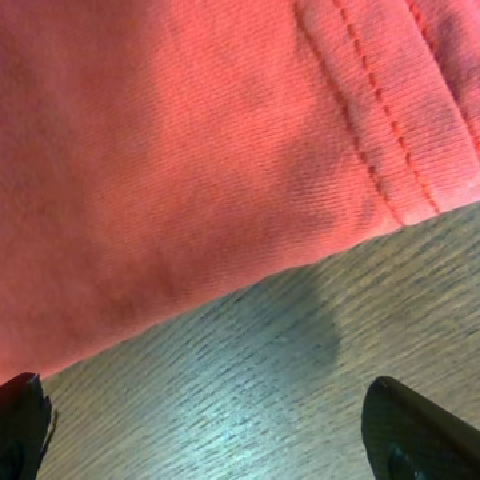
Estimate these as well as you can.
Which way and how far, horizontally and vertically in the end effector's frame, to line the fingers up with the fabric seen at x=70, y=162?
left: 32 mm and up: 45 mm
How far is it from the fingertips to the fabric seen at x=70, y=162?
62 mm
